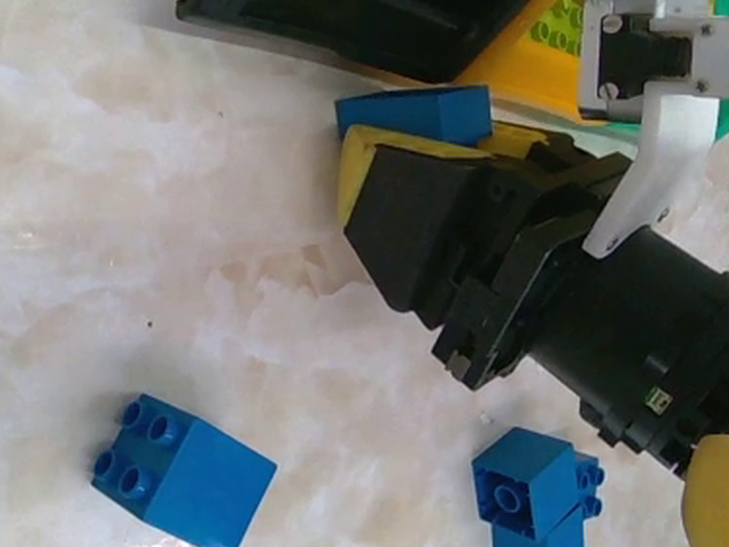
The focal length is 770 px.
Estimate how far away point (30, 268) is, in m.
0.220
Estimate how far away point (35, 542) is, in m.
0.222
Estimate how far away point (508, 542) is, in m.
0.365
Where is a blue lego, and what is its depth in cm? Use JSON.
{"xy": [177, 472], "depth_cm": 21.7}
